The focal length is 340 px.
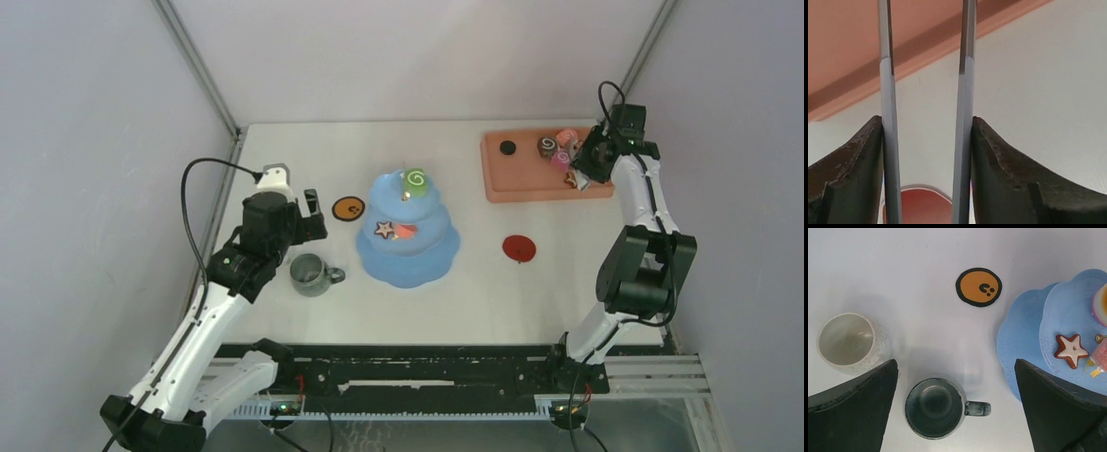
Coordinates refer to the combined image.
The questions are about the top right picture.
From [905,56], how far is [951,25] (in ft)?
0.153

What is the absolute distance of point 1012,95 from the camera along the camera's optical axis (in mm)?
302

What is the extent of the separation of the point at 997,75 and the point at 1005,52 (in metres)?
0.022

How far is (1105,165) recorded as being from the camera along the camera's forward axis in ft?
0.990

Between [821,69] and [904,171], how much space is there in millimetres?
129

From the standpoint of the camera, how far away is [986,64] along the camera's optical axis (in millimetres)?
299

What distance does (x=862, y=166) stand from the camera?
91 mm

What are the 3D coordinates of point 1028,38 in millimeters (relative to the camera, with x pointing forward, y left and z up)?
(286, -60, 63)

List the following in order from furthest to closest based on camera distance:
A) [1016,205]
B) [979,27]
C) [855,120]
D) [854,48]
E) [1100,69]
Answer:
[855,120] → [854,48] → [1100,69] → [979,27] → [1016,205]

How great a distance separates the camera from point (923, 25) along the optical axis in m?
0.286

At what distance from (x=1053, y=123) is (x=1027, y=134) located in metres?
0.024

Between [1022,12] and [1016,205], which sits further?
[1022,12]

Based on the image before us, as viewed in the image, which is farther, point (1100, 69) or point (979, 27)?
point (1100, 69)

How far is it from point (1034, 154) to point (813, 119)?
0.207m

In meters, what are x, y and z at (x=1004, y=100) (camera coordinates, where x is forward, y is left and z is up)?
(0.305, -0.041, 0.010)

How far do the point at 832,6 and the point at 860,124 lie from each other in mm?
119

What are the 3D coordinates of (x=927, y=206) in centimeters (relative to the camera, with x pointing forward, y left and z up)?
(34.9, 3.1, -9.5)

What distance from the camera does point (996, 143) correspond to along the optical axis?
0.112 meters

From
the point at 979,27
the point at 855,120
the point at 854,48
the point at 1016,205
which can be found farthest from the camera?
the point at 855,120

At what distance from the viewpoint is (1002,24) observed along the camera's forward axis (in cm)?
28.7

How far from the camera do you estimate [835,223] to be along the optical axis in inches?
2.52

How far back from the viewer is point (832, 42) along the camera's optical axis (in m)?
0.307

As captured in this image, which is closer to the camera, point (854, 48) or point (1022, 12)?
point (1022, 12)
